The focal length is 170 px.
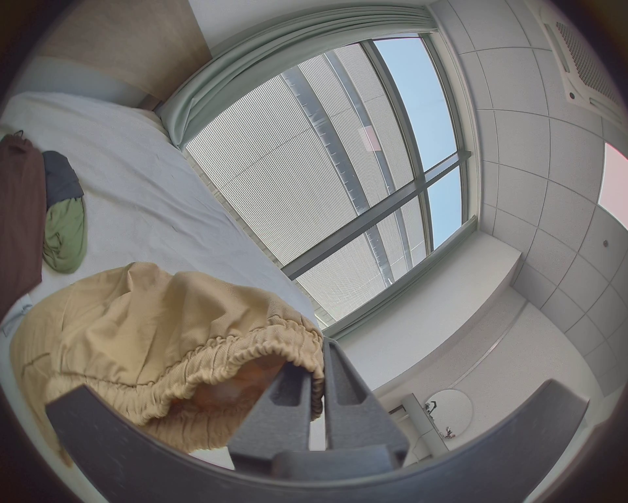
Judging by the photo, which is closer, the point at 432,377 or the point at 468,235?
the point at 432,377

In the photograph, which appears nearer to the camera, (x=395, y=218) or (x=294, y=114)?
(x=294, y=114)

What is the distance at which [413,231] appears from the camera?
1.813 meters

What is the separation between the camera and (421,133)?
1322mm

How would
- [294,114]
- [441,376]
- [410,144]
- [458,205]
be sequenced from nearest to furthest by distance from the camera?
[294,114]
[410,144]
[441,376]
[458,205]

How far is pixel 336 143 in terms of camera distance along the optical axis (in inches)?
46.46

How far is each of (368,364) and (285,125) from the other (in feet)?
7.706

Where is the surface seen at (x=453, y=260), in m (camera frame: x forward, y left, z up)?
(1.886, -1.890, -0.112)

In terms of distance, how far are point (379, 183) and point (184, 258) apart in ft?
5.244

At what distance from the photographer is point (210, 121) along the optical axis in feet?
2.500

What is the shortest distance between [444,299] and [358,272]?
3.670 feet

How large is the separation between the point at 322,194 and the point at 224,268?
100.0cm

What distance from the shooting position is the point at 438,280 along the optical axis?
1837 mm

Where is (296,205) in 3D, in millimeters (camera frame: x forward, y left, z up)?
(1331, 135, 374)

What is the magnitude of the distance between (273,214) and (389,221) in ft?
3.709

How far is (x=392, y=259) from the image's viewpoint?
6.114 ft

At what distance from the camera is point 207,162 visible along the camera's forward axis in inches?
37.18

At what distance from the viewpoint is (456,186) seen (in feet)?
5.816

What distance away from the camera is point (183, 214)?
557mm

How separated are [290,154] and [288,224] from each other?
1.801ft

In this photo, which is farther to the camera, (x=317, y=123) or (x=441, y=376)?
(x=441, y=376)

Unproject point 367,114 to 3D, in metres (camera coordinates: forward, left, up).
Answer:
(1.114, -0.438, 1.119)

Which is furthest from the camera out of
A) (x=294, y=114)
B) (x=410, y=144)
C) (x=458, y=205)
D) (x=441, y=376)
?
(x=458, y=205)
